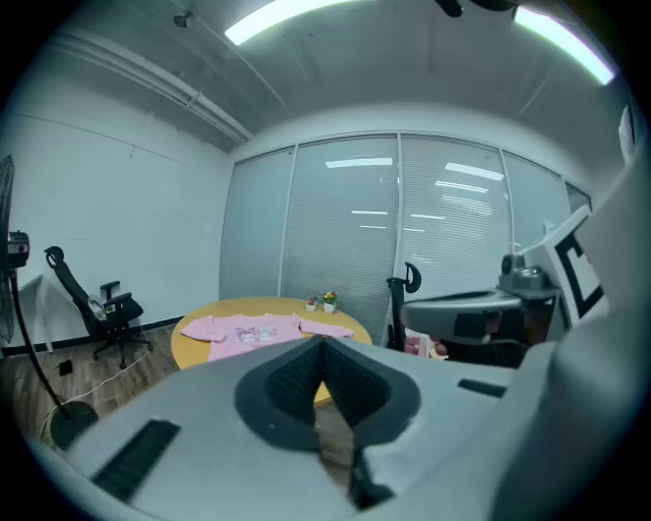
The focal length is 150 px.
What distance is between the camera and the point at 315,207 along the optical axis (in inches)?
57.42

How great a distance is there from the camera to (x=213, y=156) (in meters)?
1.719

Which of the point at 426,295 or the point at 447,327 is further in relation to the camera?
the point at 426,295

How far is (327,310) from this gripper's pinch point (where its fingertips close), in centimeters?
97.5

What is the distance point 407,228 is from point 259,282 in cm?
160.2

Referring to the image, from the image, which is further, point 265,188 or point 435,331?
point 265,188

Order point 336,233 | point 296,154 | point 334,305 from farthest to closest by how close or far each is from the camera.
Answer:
point 296,154, point 336,233, point 334,305

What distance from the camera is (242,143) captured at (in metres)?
1.869

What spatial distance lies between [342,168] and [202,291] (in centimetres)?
232.7

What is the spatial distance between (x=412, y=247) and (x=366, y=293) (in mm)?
547

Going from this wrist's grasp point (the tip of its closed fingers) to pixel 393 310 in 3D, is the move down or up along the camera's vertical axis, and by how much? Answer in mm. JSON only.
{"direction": "down", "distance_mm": 228}

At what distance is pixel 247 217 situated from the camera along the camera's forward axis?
1.768 m

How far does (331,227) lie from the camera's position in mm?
1406

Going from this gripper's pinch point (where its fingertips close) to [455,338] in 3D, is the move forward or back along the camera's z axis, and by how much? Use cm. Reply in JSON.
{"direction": "back", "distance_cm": 2.3}

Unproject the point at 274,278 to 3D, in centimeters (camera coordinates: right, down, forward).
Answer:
(-53.1, 19.8, 161.1)

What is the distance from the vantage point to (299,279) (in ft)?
4.996

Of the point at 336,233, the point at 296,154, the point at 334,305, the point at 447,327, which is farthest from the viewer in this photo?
the point at 296,154

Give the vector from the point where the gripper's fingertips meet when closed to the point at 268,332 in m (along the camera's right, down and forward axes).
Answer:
(-0.266, 0.286, 0.549)

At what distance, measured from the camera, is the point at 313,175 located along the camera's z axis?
146.6cm

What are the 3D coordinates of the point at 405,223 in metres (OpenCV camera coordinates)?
(0.682, -0.305, 1.168)

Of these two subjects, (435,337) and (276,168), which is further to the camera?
(276,168)

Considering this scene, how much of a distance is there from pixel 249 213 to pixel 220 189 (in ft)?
2.456

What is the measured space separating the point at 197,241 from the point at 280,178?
135.1 centimetres

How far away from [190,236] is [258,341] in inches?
73.60

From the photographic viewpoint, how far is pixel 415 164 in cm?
111.9

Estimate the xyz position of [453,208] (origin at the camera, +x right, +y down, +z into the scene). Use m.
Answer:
(1.087, -0.435, 1.022)

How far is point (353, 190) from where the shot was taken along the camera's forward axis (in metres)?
1.329
